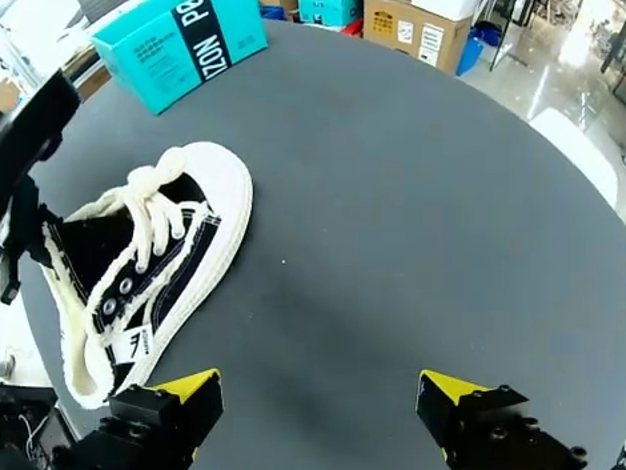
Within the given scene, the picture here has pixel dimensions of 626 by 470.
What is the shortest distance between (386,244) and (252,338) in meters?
0.138

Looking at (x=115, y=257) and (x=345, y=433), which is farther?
(x=345, y=433)

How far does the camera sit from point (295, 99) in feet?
1.084

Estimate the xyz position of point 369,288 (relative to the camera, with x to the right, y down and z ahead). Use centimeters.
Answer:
(4.6, 4.3, 22.1)

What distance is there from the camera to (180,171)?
0.198 meters

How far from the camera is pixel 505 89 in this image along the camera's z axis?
1.472 meters

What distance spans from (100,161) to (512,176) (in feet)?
1.846

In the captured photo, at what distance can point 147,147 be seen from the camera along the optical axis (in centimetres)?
32.4

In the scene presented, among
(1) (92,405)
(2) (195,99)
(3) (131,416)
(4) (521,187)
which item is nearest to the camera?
(3) (131,416)

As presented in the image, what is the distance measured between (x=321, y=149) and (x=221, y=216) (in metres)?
0.132

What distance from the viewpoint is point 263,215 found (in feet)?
0.845

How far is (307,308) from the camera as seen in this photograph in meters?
0.218

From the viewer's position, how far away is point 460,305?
209 millimetres

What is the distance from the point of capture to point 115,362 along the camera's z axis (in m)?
0.158

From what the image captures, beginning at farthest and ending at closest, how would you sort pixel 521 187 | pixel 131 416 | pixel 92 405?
pixel 521 187
pixel 92 405
pixel 131 416

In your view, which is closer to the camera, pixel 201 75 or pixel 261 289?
pixel 261 289

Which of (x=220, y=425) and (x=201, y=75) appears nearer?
(x=220, y=425)

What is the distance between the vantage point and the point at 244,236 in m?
0.250

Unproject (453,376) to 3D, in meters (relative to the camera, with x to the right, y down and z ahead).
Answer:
(0.115, 0.111, 0.185)

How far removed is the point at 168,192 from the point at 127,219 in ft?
0.125

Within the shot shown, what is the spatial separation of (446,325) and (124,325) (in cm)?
25.0

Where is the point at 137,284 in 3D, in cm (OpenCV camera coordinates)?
(-12.3, 3.1, 16.7)

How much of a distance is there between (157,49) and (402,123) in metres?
0.337
